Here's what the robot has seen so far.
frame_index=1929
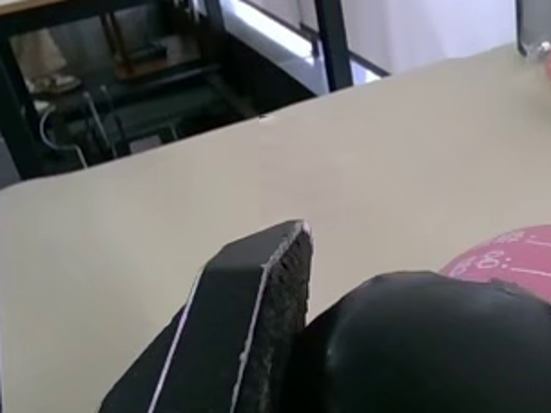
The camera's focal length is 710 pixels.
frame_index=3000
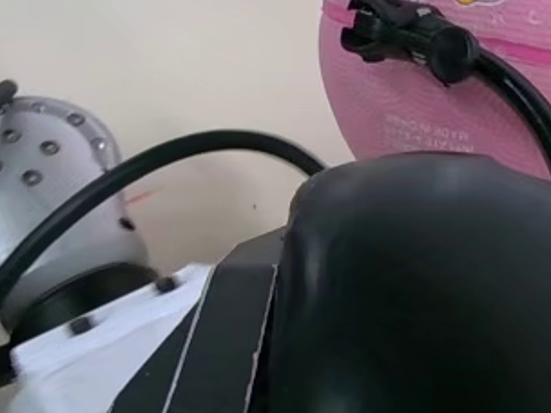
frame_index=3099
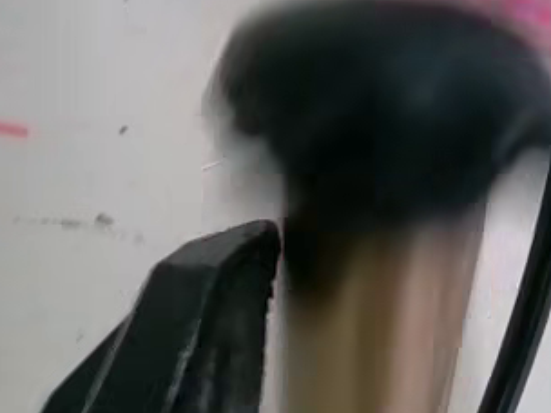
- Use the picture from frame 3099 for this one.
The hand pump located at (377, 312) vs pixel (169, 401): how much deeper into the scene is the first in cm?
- 2.7cm
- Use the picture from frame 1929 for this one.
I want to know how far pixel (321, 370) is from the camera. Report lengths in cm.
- 7.4cm
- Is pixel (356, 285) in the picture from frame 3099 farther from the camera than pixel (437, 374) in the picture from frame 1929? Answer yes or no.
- yes
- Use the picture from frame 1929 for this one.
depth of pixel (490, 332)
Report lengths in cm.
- 7.3cm
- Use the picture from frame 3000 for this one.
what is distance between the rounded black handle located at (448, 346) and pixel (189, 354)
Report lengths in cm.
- 2.4cm
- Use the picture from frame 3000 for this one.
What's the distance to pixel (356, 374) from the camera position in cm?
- 6.1cm
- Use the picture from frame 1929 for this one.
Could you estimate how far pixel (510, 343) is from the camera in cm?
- 7.2cm
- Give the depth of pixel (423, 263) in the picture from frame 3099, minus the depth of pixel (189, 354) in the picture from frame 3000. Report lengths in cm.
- 2.1cm
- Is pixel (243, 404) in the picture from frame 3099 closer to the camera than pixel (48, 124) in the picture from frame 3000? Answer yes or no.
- yes
